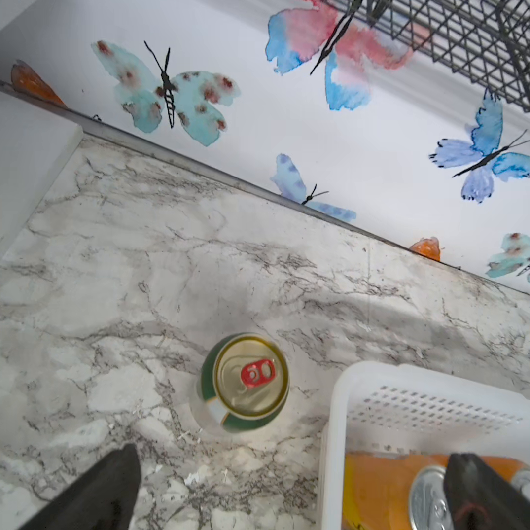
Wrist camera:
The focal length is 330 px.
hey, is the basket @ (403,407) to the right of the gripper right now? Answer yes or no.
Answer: Yes
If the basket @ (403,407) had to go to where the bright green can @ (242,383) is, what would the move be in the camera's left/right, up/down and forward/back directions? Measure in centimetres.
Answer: left: 13.7, up: 4.7 and back: 8.8
